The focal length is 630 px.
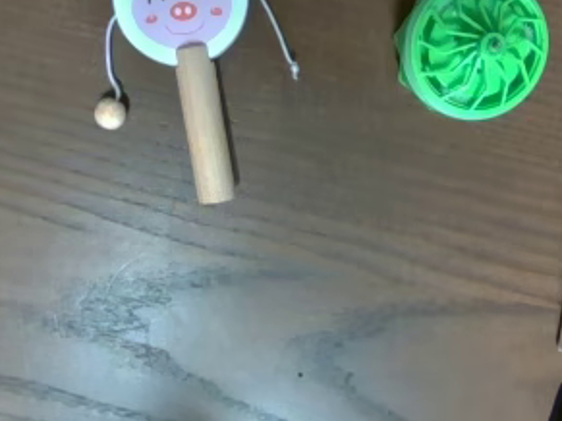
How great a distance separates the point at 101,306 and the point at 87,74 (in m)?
0.095

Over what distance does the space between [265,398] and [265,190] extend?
9.1 centimetres

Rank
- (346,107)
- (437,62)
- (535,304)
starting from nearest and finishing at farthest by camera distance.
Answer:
(437,62)
(346,107)
(535,304)

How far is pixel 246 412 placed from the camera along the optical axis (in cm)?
27.4

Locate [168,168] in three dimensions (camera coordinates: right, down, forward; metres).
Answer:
(-0.045, -0.017, 0.248)

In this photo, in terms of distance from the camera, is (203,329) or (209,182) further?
(203,329)

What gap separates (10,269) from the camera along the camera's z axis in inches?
9.88

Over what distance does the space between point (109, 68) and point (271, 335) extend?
128mm

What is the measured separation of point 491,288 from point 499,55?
0.101 meters

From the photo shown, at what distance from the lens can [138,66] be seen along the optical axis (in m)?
0.239

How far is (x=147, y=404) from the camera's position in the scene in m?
0.269

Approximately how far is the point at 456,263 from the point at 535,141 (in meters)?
0.059

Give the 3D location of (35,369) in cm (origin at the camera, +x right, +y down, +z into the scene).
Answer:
(-10.4, 6.8, 26.1)

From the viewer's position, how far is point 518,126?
258 mm

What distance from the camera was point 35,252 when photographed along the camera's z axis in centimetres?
25.0

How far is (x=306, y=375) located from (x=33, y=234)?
129 millimetres

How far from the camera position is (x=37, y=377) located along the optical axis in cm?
26.2

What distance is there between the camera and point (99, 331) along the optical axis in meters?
0.260

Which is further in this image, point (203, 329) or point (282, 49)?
point (203, 329)

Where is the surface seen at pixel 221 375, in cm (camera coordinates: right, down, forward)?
(-2.6, 7.0, 26.9)

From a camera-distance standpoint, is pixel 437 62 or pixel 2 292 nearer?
pixel 437 62

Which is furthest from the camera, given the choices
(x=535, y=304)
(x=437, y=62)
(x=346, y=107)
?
(x=535, y=304)

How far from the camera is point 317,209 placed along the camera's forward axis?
258 mm
